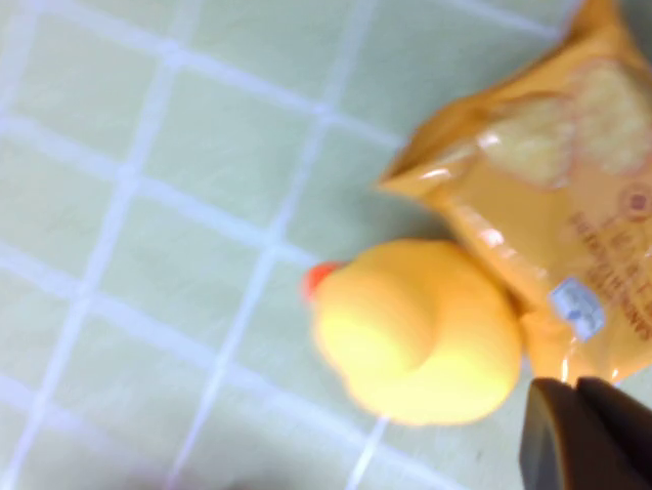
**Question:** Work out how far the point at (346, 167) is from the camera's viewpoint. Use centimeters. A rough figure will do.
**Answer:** approx. 18 cm

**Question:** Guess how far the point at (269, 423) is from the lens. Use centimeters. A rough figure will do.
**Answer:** approx. 19 cm

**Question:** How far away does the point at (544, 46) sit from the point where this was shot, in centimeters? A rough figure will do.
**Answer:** approx. 17 cm

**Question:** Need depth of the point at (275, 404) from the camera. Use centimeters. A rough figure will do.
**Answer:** approx. 19 cm

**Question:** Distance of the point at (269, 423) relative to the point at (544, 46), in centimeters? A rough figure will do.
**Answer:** approx. 13 cm

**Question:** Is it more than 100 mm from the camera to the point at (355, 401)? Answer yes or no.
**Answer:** yes

